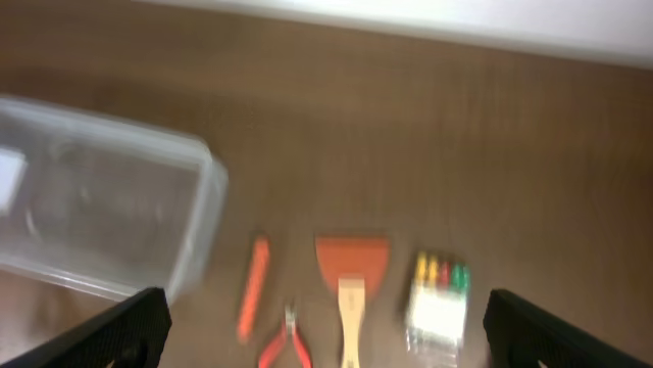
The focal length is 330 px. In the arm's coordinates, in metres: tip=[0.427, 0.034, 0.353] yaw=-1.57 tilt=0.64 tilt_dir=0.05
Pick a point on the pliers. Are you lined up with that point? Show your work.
Pliers: at (289, 326)
Going straight down, the gripper lands at: (336, 264)
Offset right in the picture ≈ -0.062 m
Offset up in the picture ≈ -0.080 m
Picture right, in the arm's axes = (cos(yaw), sin(yaw)) = (cos(-1.57), sin(-1.57)) = (0.001, -1.000)
Picture up, in the arm's axes = (-sin(yaw), cos(yaw)) = (1.000, 0.001)
Move = offset right * picture right + offset up * picture up = -0.062 * (0.001, -1.000) + (-0.080) * (1.000, 0.001) = (-0.080, 0.062) m
New position = tip + move = (0.427, 0.034) + (-0.080, 0.062) = (0.347, 0.096) m
Distance to move = sqrt((-0.080)^2 + 0.062^2) = 0.101 m
Lined up (within 0.02 m)? 0.101 >= 0.02, so no
